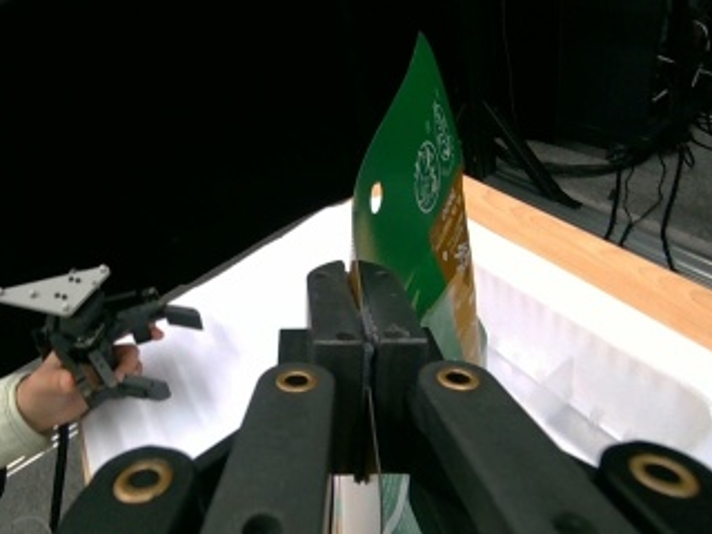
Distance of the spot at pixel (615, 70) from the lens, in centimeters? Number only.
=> 160.1
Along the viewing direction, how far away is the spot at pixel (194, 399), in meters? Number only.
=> 0.495
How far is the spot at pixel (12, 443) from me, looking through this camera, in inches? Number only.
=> 17.7
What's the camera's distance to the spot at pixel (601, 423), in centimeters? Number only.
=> 38.8
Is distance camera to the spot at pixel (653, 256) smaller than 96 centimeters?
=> no
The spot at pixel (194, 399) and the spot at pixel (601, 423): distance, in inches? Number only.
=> 14.7
